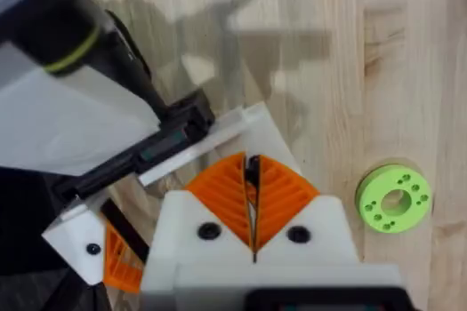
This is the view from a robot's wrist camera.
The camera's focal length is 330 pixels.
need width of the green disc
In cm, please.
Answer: About 8.6 cm.
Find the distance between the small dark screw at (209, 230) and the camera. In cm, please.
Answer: About 12.3 cm.
